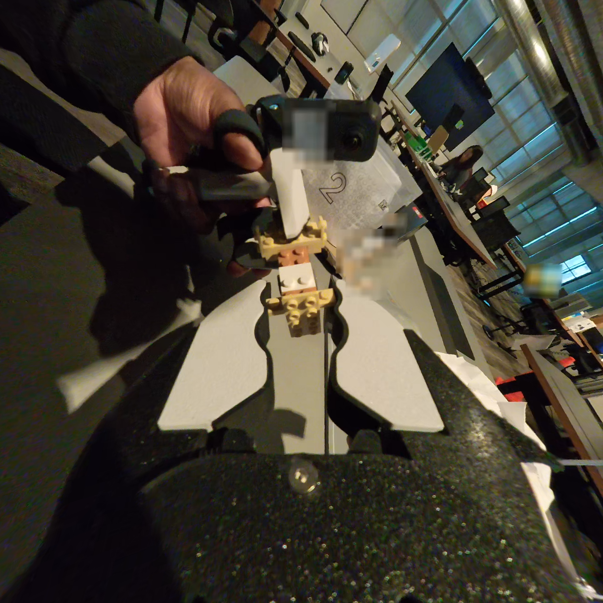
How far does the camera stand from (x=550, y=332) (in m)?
3.847

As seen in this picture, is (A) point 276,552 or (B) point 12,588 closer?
(A) point 276,552

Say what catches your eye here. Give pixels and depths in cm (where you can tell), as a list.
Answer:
- clear numbered bag (352, 192)
- model (296, 277): 12.7 cm
- seated person (463, 166): 310.7 cm

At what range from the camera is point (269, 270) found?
0.211m

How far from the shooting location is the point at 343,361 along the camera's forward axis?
0.080 m

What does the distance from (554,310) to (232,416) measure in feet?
14.702

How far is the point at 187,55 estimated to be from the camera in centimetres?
19.5

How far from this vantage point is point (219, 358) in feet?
0.262

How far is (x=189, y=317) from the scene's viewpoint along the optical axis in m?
0.202

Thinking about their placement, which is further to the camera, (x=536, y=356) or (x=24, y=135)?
(x=536, y=356)

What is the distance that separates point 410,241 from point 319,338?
21.14 inches

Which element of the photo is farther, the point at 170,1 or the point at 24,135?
the point at 170,1

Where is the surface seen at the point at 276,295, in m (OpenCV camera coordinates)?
(-0.027, -0.007, 0.273)

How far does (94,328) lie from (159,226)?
0.356 ft

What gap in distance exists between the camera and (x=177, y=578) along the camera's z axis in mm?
38

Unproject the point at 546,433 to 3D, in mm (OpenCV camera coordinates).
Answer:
(1321, 711, 1363)

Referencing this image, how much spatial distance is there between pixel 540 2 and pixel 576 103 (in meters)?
2.345

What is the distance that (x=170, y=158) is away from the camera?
20.3 centimetres
